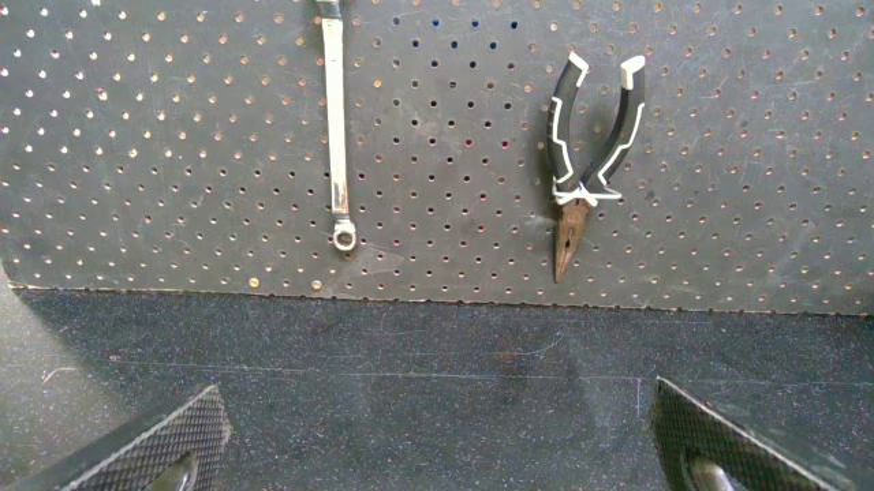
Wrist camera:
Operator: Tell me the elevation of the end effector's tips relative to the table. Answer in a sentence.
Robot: To bring its tips level with the table, the hand must descend 5.9 inches.
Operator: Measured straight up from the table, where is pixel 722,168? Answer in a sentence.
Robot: Measured up from the table, pixel 722,168 is at 4.6 inches.
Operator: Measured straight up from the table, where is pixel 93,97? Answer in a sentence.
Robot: Relative to the table, the height of pixel 93,97 is 6.1 inches.
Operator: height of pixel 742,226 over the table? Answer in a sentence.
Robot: Measured up from the table, pixel 742,226 is at 2.9 inches.
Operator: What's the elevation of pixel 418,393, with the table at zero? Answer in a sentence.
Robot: Relative to the table, the height of pixel 418,393 is 0.0 inches.
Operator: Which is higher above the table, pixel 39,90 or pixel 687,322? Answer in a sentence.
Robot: Of pixel 39,90 and pixel 687,322, pixel 39,90 is higher.
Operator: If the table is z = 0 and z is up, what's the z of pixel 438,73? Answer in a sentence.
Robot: Measured up from the table, pixel 438,73 is at 6.9 inches.
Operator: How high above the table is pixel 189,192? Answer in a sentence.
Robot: Measured up from the table, pixel 189,192 is at 3.4 inches.
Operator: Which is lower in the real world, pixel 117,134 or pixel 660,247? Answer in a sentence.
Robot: Of pixel 117,134 and pixel 660,247, pixel 660,247 is lower.
